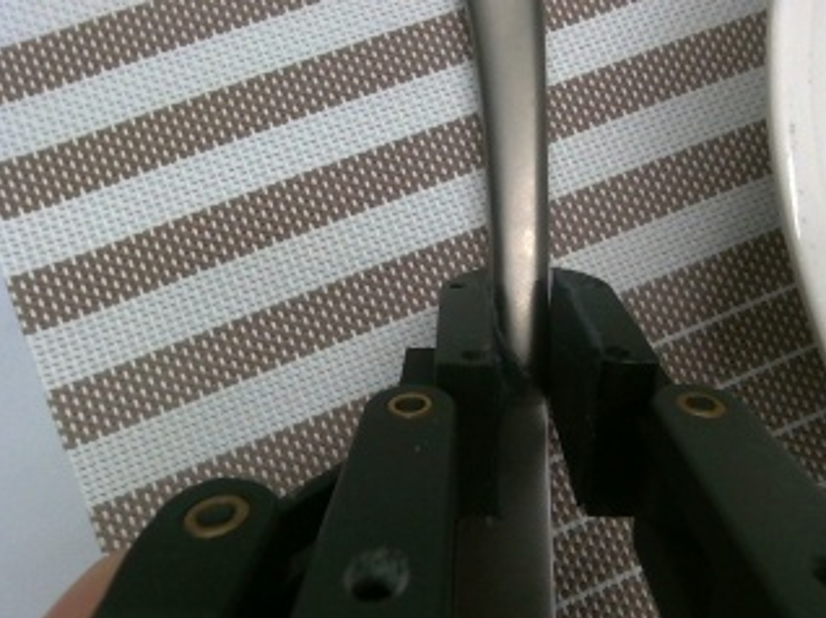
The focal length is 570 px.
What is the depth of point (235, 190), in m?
0.111
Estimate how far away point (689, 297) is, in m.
0.114
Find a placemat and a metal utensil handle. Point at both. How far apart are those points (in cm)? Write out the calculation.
Placemat: pixel (222, 149), depth ≈ 11.2 cm
Metal utensil handle: pixel (518, 281), depth ≈ 9.6 cm
Difference in the image plane ≈ 6.3 cm
Depth difference = 11.2 - 9.6 = 1.6 cm
Straight-line distance = √(difference in the image plane² + depth difference²) = √(6.3² + 1.6²) = 6.5 cm
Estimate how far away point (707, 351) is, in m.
0.113
